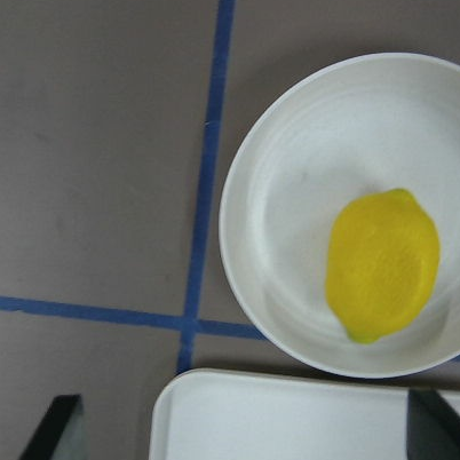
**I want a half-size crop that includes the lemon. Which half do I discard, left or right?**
Left.

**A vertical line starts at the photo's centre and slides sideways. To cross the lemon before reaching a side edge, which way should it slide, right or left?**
Right.

